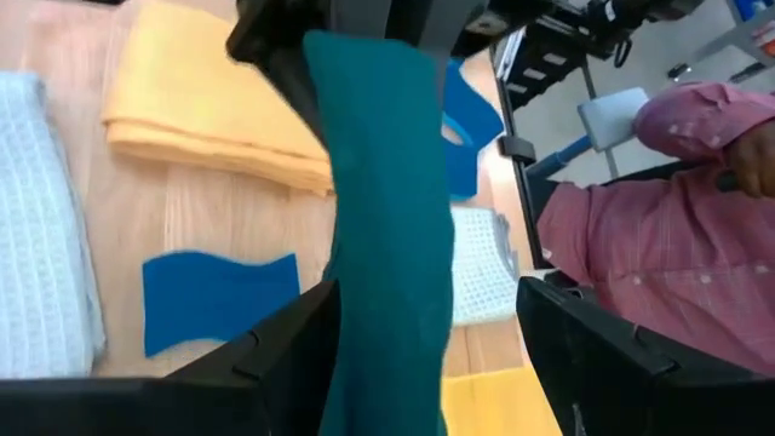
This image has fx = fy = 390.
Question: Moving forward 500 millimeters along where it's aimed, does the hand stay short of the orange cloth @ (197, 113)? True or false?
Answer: false

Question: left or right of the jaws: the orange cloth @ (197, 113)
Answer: Going by the photo, left.

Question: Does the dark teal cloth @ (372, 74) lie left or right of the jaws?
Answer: Confirmed: left.

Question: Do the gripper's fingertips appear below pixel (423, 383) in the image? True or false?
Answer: False.

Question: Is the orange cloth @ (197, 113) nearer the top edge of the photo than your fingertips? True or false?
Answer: True.

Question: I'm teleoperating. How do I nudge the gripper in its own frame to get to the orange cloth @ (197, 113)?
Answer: Move the gripper 153 millimeters to the left, 33 millimeters up and 200 millimeters forward.

